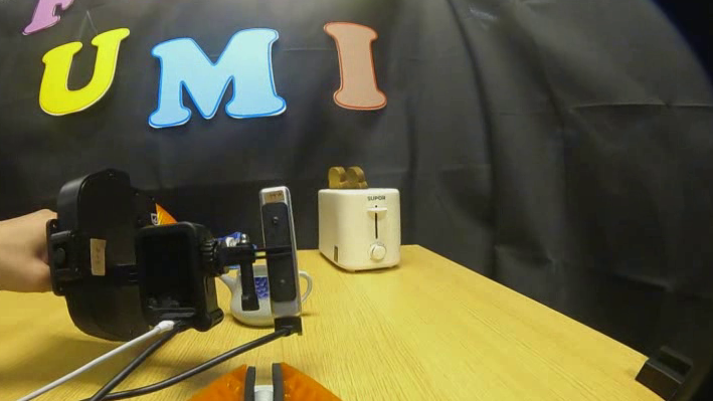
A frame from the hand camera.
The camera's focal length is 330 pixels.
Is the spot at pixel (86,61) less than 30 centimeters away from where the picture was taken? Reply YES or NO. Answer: NO
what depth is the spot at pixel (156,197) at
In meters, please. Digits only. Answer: 0.67
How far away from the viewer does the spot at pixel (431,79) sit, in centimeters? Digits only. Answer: 83
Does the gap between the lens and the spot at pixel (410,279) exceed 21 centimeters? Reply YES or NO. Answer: YES
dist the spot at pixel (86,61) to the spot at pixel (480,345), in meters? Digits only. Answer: 1.09
